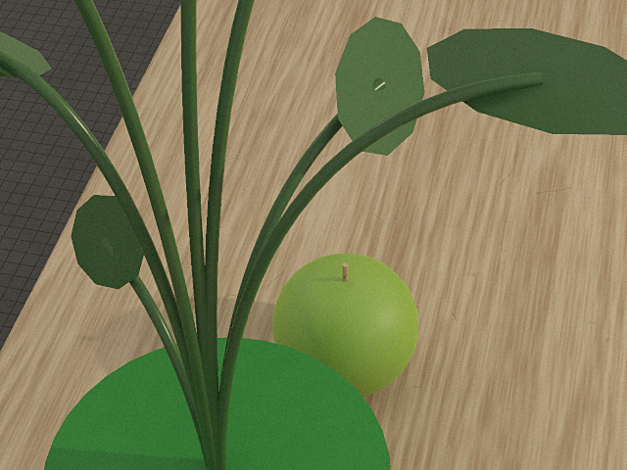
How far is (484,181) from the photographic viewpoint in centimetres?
72.0

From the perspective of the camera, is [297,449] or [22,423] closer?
[297,449]

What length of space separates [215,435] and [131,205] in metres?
0.104

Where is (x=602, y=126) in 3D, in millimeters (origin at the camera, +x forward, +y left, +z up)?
(329, -73, 28)

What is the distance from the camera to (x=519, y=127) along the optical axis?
0.751 m

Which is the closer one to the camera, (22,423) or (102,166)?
(102,166)

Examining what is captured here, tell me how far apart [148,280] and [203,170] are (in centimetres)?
8.6

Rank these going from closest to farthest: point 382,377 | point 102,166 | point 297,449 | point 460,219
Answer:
1. point 102,166
2. point 297,449
3. point 382,377
4. point 460,219

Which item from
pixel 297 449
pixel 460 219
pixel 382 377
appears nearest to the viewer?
pixel 297 449

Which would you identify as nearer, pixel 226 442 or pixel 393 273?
pixel 226 442

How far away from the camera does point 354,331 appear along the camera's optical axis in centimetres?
57.4

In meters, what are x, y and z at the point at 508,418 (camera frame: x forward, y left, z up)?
(0.607, -0.092, -0.086)

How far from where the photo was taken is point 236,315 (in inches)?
15.68

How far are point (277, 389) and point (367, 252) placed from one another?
21.1cm

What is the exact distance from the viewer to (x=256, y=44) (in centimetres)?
81.1

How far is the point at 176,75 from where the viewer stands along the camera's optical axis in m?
0.790

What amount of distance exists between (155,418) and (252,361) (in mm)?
43

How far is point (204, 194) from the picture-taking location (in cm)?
71.7

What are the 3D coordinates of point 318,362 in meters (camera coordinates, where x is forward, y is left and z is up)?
(0.491, -0.002, -0.048)

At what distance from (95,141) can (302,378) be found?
0.159m

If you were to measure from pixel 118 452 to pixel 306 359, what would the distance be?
79 millimetres

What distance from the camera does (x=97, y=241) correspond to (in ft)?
1.485

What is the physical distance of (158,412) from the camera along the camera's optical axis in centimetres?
47.6
